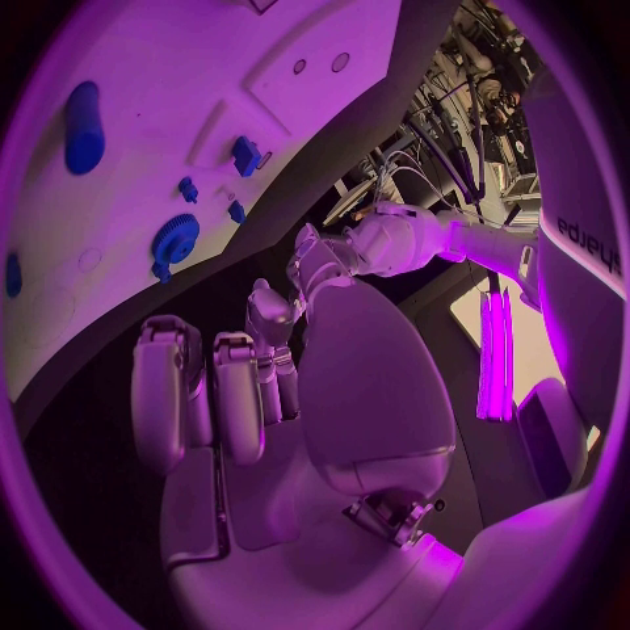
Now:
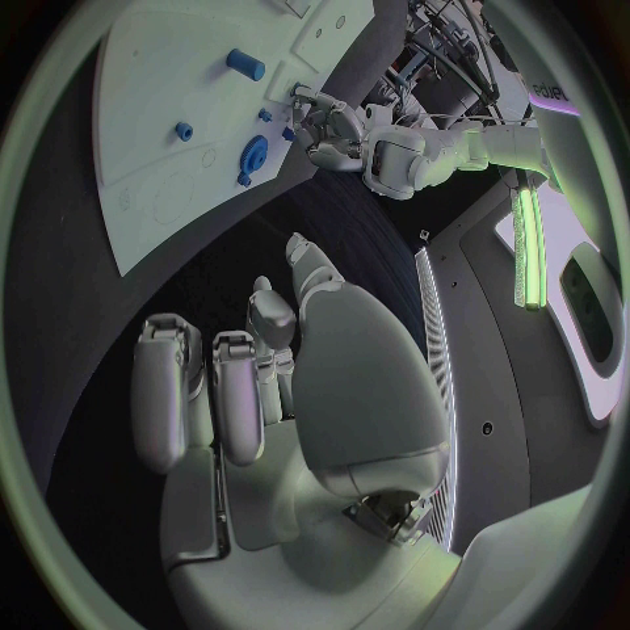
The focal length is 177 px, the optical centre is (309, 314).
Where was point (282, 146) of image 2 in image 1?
[229, 221]
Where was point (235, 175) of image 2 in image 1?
[148, 265]
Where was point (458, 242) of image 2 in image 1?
[413, 318]
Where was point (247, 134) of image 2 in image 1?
[159, 215]
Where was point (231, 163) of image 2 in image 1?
[136, 255]
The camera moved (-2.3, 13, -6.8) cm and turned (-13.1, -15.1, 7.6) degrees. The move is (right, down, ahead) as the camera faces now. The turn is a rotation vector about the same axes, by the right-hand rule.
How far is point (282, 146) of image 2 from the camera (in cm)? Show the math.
In image 1: (229, 221)
Lens distortion: too large to triangulate
Depth ≈ 31.9 cm
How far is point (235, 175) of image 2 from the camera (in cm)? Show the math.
In image 1: (148, 265)
Lens distortion: too large to triangulate
Depth ≈ 25.3 cm
